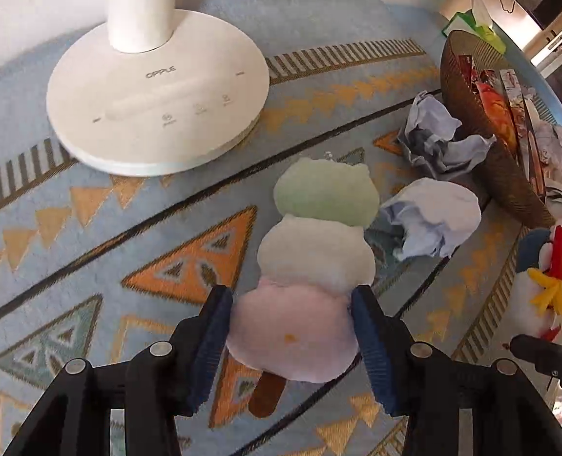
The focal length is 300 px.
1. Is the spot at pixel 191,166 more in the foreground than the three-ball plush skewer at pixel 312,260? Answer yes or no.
no
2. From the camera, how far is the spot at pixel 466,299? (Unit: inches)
about 8.0 in
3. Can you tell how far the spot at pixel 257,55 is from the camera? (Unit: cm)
about 19.5 cm
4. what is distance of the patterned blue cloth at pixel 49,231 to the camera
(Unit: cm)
about 13.0 cm
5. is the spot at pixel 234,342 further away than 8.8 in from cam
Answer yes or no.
no
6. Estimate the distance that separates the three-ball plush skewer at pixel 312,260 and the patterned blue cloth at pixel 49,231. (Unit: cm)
about 14.2 cm
